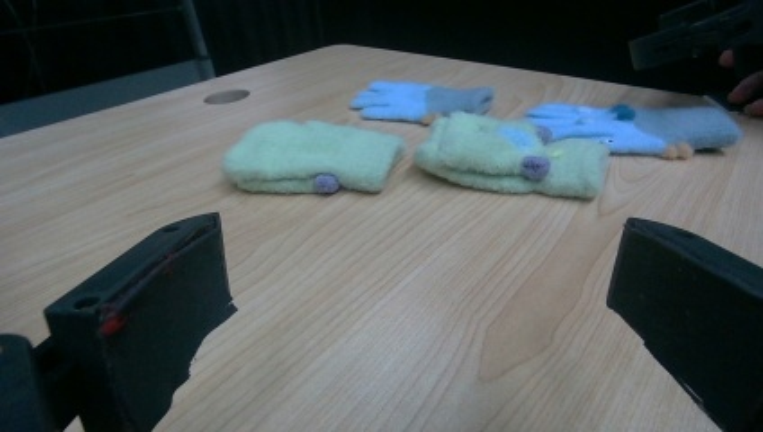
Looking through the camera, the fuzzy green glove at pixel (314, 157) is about 0.250 metres away.
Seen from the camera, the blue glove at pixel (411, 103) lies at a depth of 0.347 metres.
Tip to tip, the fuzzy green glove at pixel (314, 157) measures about 0.111 metres.
